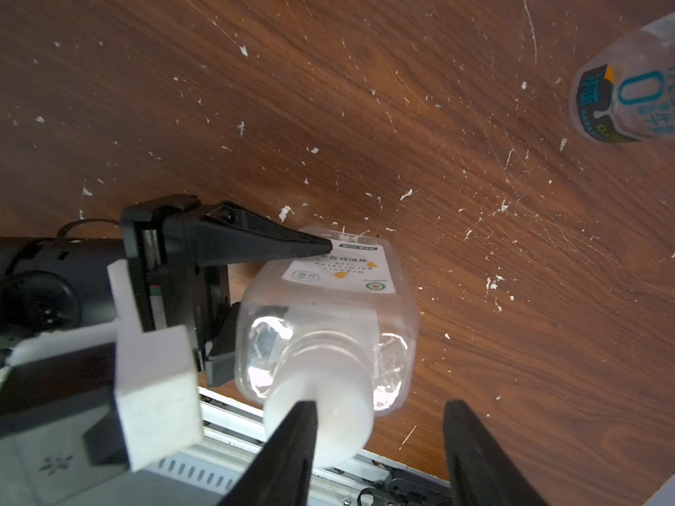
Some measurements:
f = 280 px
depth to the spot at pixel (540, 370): 29.2 cm
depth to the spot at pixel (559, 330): 28.0 cm
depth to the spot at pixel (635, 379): 29.5 cm
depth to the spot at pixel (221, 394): 30.7 cm
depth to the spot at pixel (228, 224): 16.0 cm
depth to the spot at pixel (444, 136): 23.4 cm
